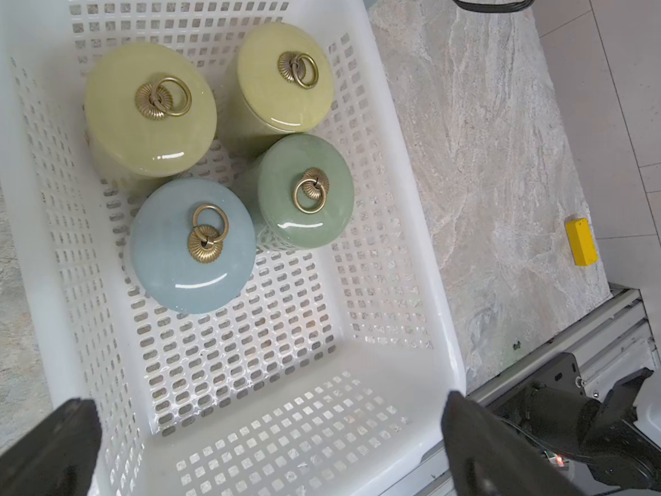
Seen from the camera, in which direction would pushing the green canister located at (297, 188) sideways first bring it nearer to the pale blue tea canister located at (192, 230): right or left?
left
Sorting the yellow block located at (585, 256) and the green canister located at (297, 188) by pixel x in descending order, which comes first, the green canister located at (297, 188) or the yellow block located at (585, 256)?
the yellow block
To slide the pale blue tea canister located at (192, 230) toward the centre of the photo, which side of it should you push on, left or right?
left
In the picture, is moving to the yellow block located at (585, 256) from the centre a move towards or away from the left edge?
away from
